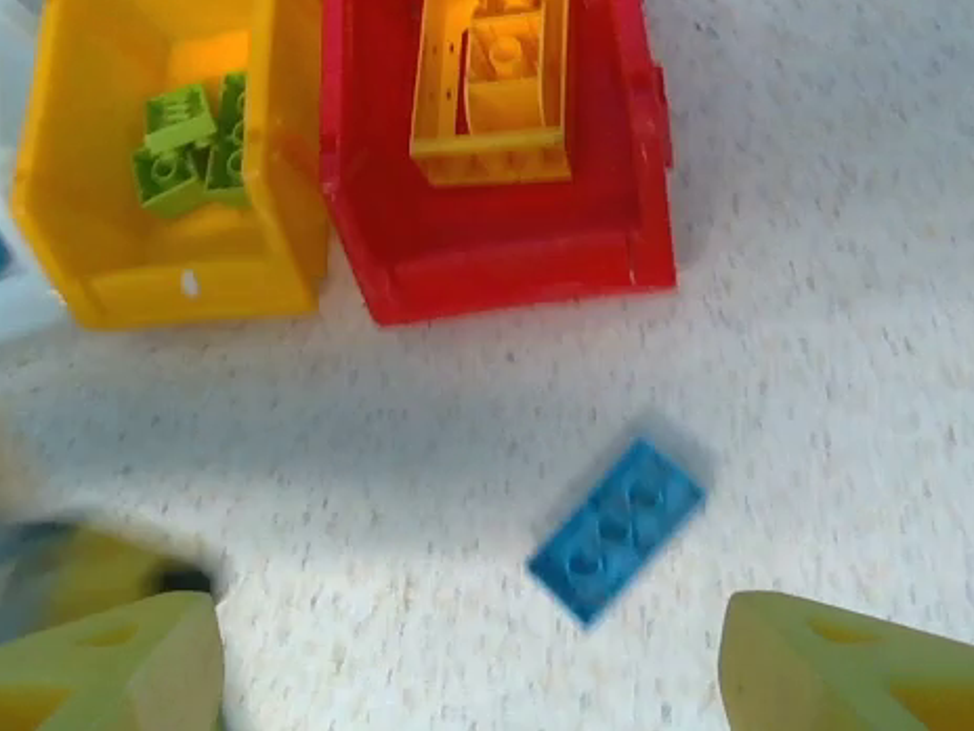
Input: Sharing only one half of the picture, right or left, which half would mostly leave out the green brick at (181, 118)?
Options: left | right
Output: right
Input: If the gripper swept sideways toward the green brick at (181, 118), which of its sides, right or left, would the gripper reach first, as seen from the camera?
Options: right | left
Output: right
